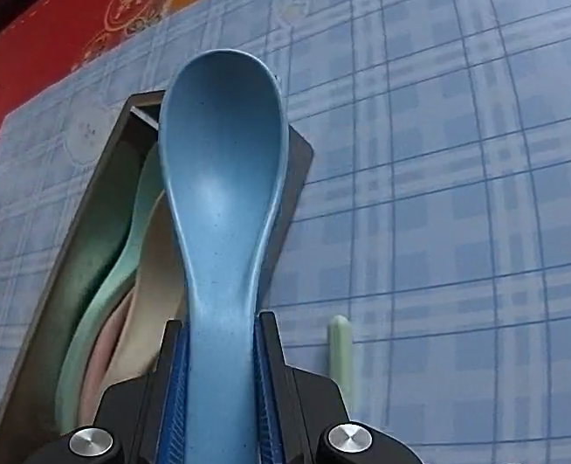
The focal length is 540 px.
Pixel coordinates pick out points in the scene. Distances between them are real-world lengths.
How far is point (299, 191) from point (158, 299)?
0.070m

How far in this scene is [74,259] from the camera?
0.230 metres

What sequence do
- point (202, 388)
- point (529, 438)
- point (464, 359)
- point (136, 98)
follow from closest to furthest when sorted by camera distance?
1. point (202, 388)
2. point (529, 438)
3. point (464, 359)
4. point (136, 98)

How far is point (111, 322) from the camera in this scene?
0.216 m

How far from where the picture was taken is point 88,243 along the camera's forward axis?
0.771 ft

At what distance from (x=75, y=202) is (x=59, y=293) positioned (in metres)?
0.108

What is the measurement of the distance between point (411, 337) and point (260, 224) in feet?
0.219

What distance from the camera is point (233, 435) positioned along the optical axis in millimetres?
104

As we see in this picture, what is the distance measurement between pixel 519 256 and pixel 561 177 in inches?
1.16

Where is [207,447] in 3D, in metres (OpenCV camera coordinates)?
(-0.015, 0.043, 0.102)

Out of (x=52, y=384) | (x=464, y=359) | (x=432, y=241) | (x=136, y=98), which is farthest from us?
(x=136, y=98)

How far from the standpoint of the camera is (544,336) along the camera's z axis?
14.3 cm

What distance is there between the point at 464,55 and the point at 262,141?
103mm

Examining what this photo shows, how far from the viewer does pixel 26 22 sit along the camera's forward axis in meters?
0.572

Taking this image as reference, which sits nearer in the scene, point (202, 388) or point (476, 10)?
point (202, 388)

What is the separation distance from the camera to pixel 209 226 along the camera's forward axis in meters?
0.136

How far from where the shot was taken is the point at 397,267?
0.181 m

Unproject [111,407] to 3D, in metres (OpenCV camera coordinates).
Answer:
(-0.031, 0.032, 0.090)

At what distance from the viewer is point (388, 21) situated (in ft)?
0.752

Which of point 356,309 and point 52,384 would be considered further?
point 52,384

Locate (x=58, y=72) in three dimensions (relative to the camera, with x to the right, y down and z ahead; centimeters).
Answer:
(-19.7, -14.1, 43.1)

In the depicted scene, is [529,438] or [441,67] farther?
[441,67]

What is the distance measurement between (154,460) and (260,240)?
68mm
